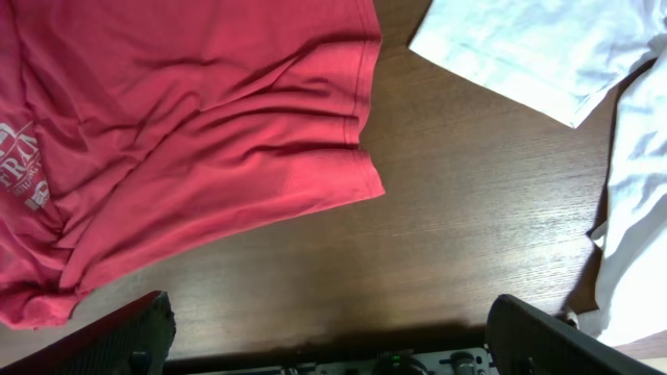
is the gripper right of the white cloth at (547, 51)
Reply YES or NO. NO
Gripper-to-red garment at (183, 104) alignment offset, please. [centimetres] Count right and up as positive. [-16.1, 0.0]
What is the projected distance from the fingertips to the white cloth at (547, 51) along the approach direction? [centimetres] 25.5
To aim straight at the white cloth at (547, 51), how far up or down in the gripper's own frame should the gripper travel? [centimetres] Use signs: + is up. 5.6
